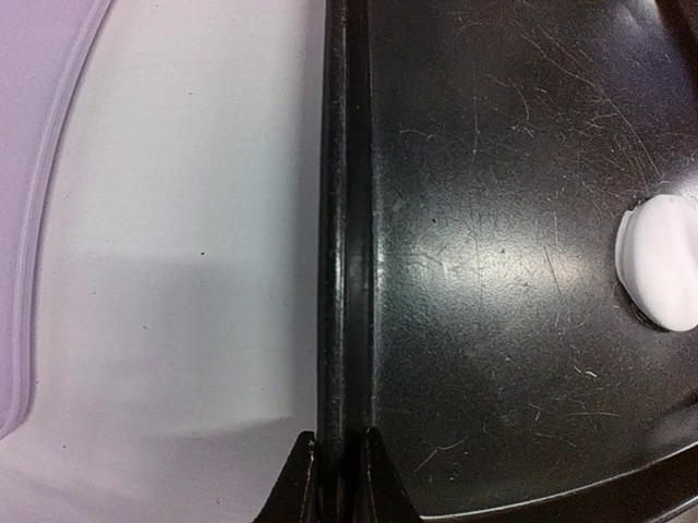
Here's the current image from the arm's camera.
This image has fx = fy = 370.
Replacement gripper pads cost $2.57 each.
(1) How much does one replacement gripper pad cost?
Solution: One replacement gripper pad costs $2.57.
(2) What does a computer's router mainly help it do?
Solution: Connect to other networks, like the internet.
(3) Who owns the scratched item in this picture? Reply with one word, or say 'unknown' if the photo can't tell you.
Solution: Unknown
(4) What movement along the gripper's own three axes takes its tips to the white disc near (662, 263)? Reply in plain English.
Solution: 12.4 cm to the right, 4.0 cm up and 3.2 cm forward in the gripper frame.
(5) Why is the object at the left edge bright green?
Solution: It isn't green; it's light purple.
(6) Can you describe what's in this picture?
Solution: A close-up shows a scratched, shiny black tray-like surface with a round white object on it, next to a pale white surface with a light purple item at the left edge.
